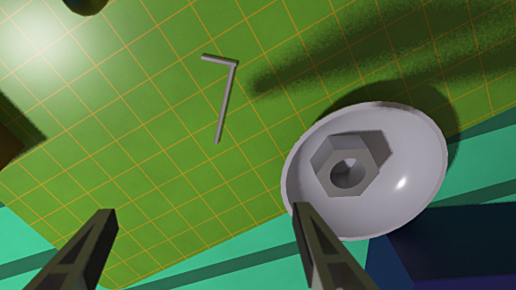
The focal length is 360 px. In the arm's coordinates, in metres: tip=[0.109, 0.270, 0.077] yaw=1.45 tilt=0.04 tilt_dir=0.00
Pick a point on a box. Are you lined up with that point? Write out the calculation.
Box: at (453, 263)
Where the gripper would land: (211, 114)
Offset right in the picture ≈ 0.136 m
Offset up in the picture ≈ -0.075 m
Picture right, in the arm's axes = (cos(yaw), sin(yaw)) = (cos(1.45), sin(1.45)) = (0.121, 0.993)
Picture up, in the arm's axes = (-sin(yaw), cos(yaw)) = (-0.993, 0.121)
Move = offset right · picture right + offset up · picture up = 0.136 · (0.121, 0.993) + (-0.075) · (-0.993, 0.121) = (0.091, 0.126) m
Target = tip + move = (0.109, 0.270) + (0.091, 0.126) = (0.200, 0.396) m
Length of the move = √(0.091² + 0.126²) = 0.155 m
Lined up (within 0.02 m)? 0.155 ≥ 0.02, so no
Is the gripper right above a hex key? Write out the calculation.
Hex key: at (225, 92)
Where the gripper would land: (211, 114)
Offset right in the picture ≈ 0.008 m
Offset up in the picture ≈ 0.014 m
Picture right, in the arm's axes = (cos(yaw), sin(yaw)) = (cos(1.45), sin(1.45)) = (0.121, 0.993)
Picture up, in the arm's axes = (-sin(yaw), cos(yaw)) = (-0.993, 0.121)
Move = offset right · picture right + offset up · picture up = 0.008 · (0.121, 0.993) + 0.014 · (-0.993, 0.121) = (-0.013, 0.010) m
Target = tip + move = (0.109, 0.270) + (-0.013, 0.010) = (0.096, 0.280) m
Length of the move = √((-0.013)² + 0.010²) = 0.016 m
Lined up (within 0.02 m)? 0.016 < 0.02, so yes
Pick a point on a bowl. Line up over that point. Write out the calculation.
Bowl: at (397, 158)
Where the gripper would land: (211, 114)
Offset right in the picture ≈ 0.113 m
Offset up in the picture ≈ -0.032 m
Picture right, in the arm's axes = (cos(yaw), sin(yaw)) = (cos(1.45), sin(1.45)) = (0.121, 0.993)
Picture up, in the arm's axes = (-sin(yaw), cos(yaw)) = (-0.993, 0.121)
Move = offset right · picture right + offset up · picture up = 0.113 · (0.121, 0.993) + (-0.032) · (-0.993, 0.121) = (0.045, 0.108) m
Target = tip + move = (0.109, 0.270) + (0.045, 0.108) = (0.154, 0.378) m
Length of the move = √(0.045² + 0.108²) = 0.117 m
Lined up to begin with (within 0.02 m)? 0.117 ≥ 0.02, so no
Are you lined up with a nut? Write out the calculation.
Nut: at (349, 177)
Where the gripper would land: (211, 114)
Offset right in the picture ≈ 0.081 m
Offset up in the picture ≈ -0.038 m
Picture right, in the arm's axes = (cos(yaw), sin(yaw)) = (cos(1.45), sin(1.45)) = (0.121, 0.993)
Picture up, in the arm's axes = (-sin(yaw), cos(yaw)) = (-0.993, 0.121)
Move = offset right · picture right + offset up · picture up = 0.081 · (0.121, 0.993) + (-0.038) · (-0.993, 0.121) = (0.048, 0.076) m
Target = tip + move = (0.109, 0.270) + (0.048, 0.076) = (0.157, 0.346) m
Length of the move = √(0.048² + 0.076²) = 0.090 m
Lined up (within 0.02 m)? 0.090 ≥ 0.02, so no
